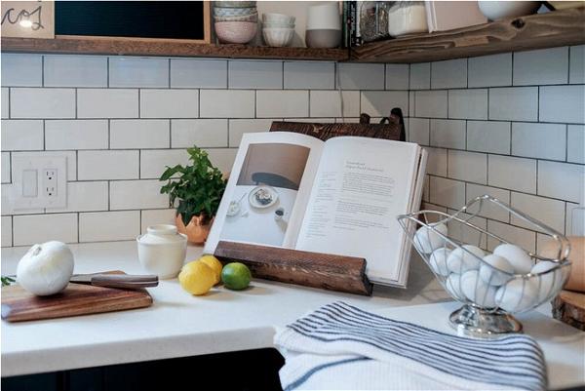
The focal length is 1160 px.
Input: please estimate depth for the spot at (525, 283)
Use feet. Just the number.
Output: 6.0
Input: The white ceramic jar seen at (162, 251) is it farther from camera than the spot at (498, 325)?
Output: Yes.
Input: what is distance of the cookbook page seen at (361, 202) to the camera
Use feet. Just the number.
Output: 7.2
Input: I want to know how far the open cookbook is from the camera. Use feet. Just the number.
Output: 7.3
